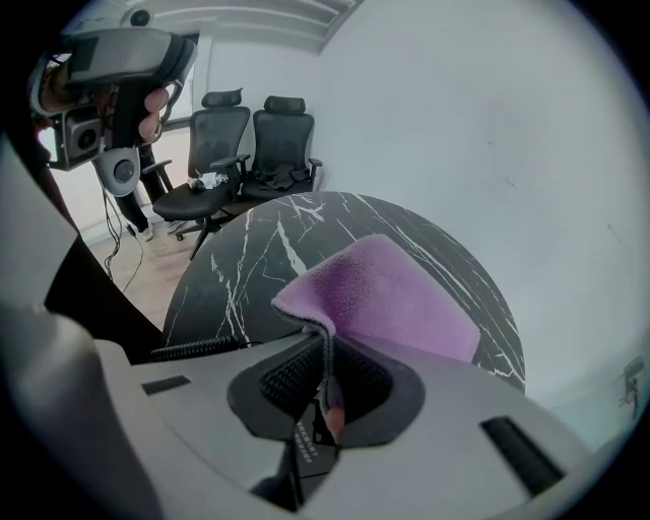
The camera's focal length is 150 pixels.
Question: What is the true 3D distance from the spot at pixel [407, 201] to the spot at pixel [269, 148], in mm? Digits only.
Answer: 1202

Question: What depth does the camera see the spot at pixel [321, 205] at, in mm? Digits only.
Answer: 408

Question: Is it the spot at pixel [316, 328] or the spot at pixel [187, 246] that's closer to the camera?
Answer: spot at pixel [316, 328]

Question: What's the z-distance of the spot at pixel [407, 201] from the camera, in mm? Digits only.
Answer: 642

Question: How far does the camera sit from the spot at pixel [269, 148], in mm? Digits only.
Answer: 1110

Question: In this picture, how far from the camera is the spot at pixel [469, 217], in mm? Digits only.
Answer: 435

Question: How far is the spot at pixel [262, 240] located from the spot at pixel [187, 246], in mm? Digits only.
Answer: 1319

